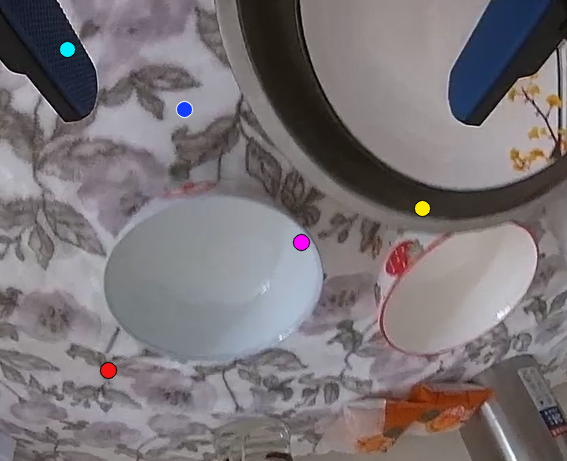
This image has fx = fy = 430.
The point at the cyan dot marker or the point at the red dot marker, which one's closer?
the point at the cyan dot marker
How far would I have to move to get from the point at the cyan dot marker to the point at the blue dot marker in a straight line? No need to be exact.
12 centimetres
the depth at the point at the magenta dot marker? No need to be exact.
22 centimetres
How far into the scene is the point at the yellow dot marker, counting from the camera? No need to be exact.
19 centimetres
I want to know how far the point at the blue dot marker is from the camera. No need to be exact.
21 centimetres
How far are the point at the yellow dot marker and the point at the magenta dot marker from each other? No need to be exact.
6 centimetres
